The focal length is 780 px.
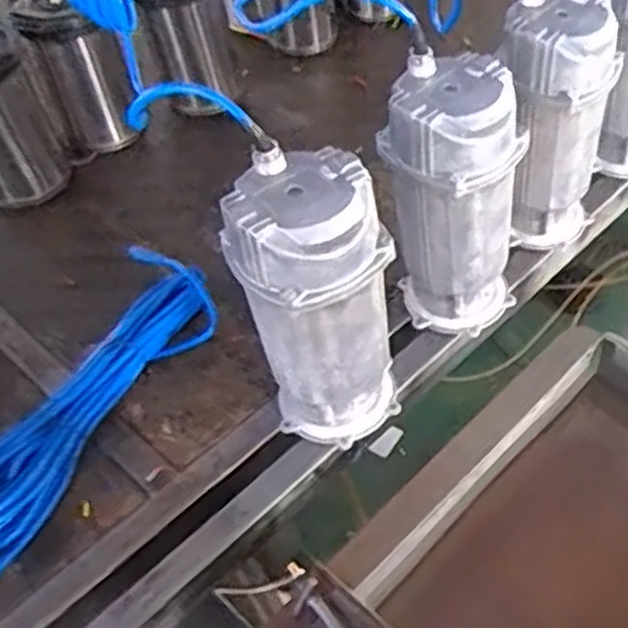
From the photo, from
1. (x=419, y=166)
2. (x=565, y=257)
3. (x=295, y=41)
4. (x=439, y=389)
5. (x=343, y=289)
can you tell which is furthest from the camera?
(x=439, y=389)

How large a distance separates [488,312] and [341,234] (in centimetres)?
33.2

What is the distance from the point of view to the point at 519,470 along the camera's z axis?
915mm

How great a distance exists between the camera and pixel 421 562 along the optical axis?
85.1 centimetres

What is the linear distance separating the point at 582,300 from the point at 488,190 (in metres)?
1.245

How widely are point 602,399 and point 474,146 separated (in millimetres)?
378

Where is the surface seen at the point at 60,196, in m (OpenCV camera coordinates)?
(-0.346, -0.164, 1.213)

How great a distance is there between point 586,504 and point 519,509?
8.1cm

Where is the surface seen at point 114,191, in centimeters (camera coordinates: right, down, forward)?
(-26.8, -17.0, 118.7)

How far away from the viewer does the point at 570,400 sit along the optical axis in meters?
0.920

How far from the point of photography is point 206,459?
86.5 centimetres

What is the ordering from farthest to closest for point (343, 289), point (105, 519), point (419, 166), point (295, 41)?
1. point (295, 41)
2. point (105, 519)
3. point (419, 166)
4. point (343, 289)

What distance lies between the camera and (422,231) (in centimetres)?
82.4

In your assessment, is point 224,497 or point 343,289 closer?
point 343,289

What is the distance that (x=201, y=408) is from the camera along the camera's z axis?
904 millimetres

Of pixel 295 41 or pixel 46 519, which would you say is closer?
pixel 46 519

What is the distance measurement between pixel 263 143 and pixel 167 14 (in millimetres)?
572

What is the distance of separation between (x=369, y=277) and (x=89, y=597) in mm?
406

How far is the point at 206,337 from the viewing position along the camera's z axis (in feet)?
3.160

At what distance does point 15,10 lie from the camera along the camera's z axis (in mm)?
1118

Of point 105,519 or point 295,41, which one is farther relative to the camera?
point 295,41

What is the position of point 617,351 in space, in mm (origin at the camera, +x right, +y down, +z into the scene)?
(368, 45, 901)

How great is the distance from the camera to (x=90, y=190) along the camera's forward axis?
1205 millimetres
